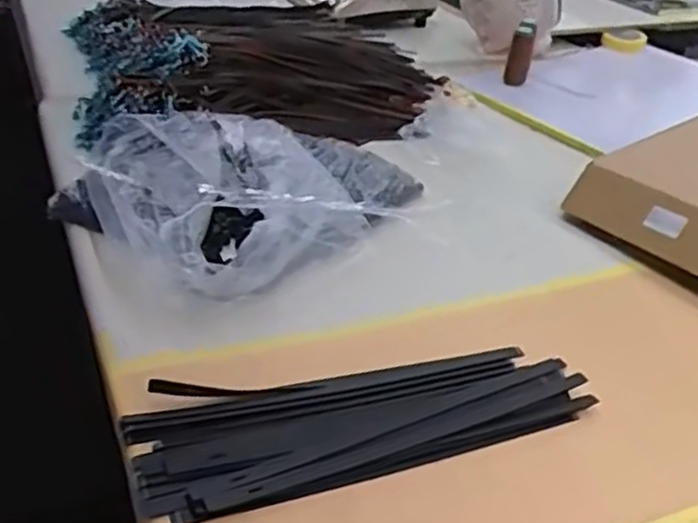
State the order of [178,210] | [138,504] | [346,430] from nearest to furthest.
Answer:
[138,504]
[346,430]
[178,210]

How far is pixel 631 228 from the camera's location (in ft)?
3.409

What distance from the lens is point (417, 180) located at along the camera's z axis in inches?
44.29

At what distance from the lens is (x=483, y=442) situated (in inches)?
27.75

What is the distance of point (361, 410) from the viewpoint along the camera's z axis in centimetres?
72.0

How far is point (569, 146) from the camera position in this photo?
1253mm

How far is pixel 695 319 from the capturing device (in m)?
0.942

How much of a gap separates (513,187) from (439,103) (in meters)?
0.275

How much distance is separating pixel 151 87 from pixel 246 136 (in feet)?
0.629

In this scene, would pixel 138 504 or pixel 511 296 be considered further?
pixel 511 296

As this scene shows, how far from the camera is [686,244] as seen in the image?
0.982 meters

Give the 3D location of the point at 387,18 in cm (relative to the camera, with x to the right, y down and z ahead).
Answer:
(9.4, -59.6, 184.4)

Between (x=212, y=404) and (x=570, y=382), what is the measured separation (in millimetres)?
361

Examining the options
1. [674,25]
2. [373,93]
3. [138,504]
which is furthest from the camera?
[674,25]

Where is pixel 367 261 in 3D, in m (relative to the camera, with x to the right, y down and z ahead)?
(0.023, 0.001, 0.917)

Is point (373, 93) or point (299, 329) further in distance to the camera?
point (373, 93)

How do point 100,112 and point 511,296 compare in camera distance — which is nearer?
point 511,296

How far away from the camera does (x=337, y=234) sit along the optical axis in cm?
95.4

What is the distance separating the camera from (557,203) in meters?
1.136

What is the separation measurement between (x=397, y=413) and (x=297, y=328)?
17.0 cm

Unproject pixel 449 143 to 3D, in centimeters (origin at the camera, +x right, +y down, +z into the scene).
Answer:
(16.9, -19.9, 127.9)

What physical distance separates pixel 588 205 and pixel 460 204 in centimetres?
17.9

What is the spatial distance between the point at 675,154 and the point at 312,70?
1.898 ft
